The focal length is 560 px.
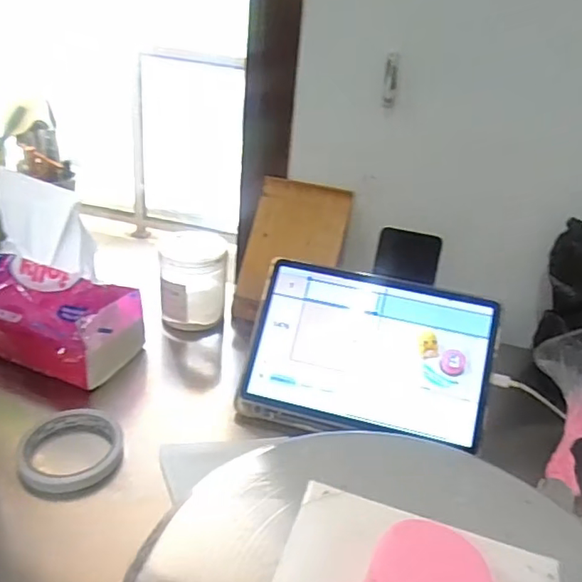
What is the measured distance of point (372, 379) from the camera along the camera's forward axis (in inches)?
23.12

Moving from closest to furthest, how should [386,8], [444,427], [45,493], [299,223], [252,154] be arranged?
[45,493] → [444,427] → [386,8] → [299,223] → [252,154]

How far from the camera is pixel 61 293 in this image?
0.625 m

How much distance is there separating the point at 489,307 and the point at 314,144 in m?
0.318

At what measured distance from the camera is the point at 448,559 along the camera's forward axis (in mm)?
260

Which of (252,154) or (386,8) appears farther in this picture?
(252,154)

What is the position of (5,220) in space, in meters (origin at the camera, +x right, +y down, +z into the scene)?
(-0.320, -0.078, 0.622)

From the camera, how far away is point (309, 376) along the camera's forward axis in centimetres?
59.4

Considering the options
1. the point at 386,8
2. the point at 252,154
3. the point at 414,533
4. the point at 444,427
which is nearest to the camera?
the point at 414,533

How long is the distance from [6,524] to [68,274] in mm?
287

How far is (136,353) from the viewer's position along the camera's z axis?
67.3cm

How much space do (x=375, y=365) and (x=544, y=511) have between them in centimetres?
25.2

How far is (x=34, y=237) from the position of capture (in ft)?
2.010

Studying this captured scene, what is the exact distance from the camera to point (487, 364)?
0.573m

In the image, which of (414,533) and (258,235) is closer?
(414,533)

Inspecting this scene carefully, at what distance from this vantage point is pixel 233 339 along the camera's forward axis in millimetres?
756

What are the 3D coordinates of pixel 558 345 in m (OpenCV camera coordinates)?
(0.296, 0.060, 0.615)

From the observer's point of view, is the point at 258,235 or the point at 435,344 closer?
the point at 435,344

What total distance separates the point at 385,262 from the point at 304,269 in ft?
0.355

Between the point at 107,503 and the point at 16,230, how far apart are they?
35.0 cm

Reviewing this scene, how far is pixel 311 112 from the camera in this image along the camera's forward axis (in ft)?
2.368

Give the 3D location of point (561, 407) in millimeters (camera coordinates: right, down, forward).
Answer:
(280, 120, 575)

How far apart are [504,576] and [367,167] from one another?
1.795 feet
